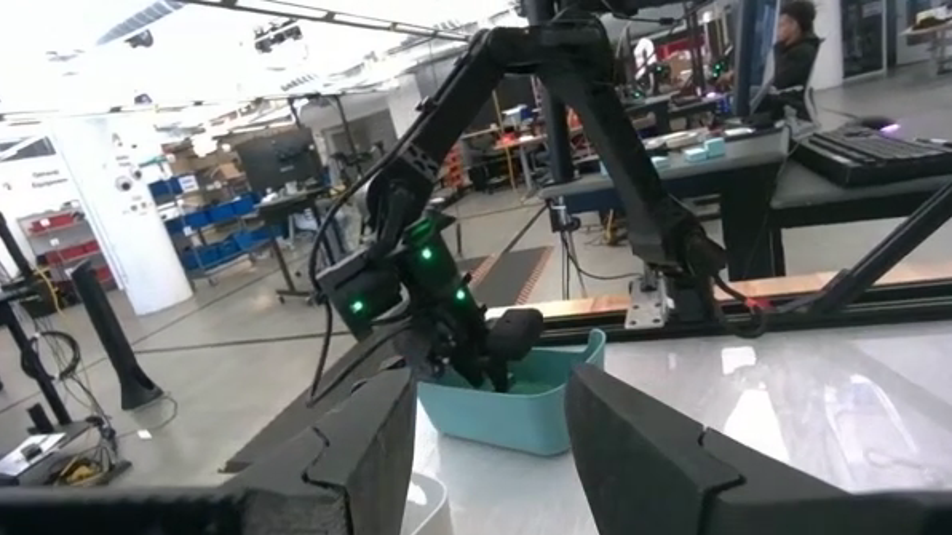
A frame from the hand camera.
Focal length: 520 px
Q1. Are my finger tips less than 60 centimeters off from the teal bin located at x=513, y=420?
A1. Yes.

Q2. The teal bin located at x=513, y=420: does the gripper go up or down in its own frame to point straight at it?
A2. Down.

